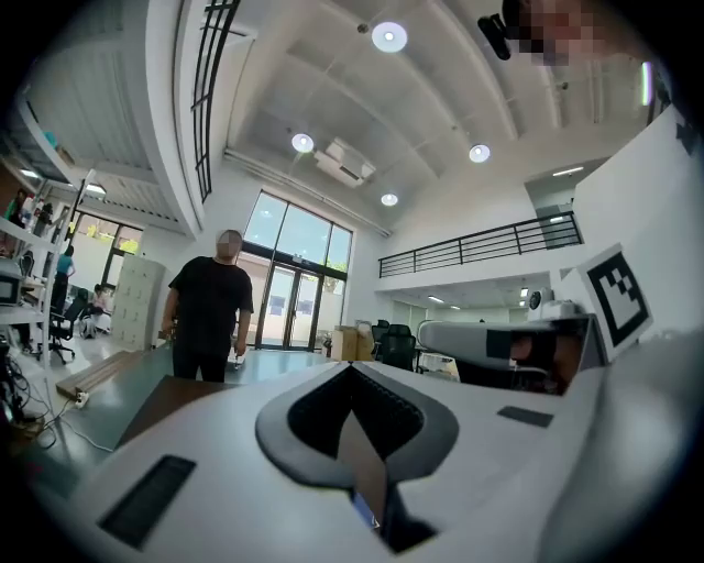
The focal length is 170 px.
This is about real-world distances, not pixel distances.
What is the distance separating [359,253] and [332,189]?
2.54 metres

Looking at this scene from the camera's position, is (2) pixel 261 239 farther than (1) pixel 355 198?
No

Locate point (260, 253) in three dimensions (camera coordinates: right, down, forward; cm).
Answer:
(-254.0, -76.3, 422.9)

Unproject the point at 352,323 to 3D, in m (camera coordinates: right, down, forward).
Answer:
(0.026, 1.506, 5.687)

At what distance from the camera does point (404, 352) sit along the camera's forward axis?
7.272ft

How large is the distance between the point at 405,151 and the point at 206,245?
614.5cm

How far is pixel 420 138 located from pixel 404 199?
8.704ft

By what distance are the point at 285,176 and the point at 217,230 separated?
2.41 metres

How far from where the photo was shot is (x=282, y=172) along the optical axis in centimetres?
434.4

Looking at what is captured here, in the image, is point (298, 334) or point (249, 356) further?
point (298, 334)

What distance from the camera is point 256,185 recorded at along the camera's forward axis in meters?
4.06

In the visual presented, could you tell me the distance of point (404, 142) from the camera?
3844 mm

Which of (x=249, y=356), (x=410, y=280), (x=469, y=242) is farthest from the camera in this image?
(x=410, y=280)

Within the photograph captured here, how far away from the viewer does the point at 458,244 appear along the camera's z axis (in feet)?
14.34

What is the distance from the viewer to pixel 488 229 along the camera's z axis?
3.75m

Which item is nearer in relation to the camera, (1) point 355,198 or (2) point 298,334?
(2) point 298,334

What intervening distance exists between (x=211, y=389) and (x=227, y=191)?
495.2 centimetres

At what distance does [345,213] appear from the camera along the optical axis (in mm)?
5843

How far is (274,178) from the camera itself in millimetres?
4093

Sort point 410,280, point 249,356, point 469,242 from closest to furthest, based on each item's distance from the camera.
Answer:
point 249,356 < point 469,242 < point 410,280

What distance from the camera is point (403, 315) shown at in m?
7.50

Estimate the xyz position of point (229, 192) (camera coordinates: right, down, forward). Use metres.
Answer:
(-3.274, -2.359, 3.538)

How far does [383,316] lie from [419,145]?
6.16 m
